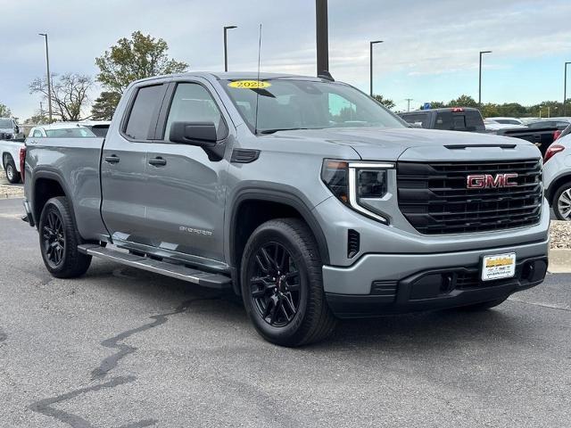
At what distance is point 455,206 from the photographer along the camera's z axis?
4.73 metres

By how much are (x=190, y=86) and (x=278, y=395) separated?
3028 millimetres

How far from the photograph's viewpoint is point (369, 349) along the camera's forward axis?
509 centimetres

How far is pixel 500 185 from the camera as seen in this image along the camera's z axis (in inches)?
193

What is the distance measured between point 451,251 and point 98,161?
12.2 ft

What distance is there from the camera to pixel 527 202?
5.19m

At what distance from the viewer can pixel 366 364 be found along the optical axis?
4.76 meters

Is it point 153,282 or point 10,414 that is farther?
point 153,282

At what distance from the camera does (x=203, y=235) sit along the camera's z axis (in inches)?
225

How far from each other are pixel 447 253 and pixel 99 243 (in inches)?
159

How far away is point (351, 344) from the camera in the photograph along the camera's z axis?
520cm

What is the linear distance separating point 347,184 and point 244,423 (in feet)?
5.20

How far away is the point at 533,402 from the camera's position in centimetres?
405

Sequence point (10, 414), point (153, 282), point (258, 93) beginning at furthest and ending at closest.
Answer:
point (153, 282), point (258, 93), point (10, 414)

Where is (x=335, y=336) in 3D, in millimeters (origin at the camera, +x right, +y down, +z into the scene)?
(362, 896, 5402)

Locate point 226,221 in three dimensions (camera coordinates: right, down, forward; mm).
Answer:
(-437, 56, 5449)

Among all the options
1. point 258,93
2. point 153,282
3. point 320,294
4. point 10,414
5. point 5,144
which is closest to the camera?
point 10,414

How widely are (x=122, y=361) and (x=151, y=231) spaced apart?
1.70 m

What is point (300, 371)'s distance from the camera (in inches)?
182

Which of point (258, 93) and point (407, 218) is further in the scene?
point (258, 93)

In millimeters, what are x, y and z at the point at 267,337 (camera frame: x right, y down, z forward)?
(-128, 866, 5184)

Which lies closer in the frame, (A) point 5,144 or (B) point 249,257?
(B) point 249,257

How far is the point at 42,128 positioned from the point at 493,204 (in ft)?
55.6
